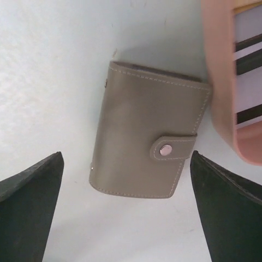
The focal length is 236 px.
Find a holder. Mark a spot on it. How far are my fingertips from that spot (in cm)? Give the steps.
Where the fingertips would meet: at (126, 157), depth ≈ 14.9 cm
Holder: at (149, 144), depth ≈ 17.6 cm
Forward = object depth − fingertip depth = 17.6 − 14.9 = 2.7 cm
Right of the fingertips ≈ 1.7 cm
Down from the fingertips ≈ -0.7 cm
Straight-line distance = √(forward² + right² + down²) = √(2.7² + 1.7² + (-0.7)²) = 3.3 cm
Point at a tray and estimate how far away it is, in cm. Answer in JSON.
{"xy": [221, 104], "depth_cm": 17.0}
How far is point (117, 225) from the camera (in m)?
0.252
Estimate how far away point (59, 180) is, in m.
0.140
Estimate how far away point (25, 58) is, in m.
0.160
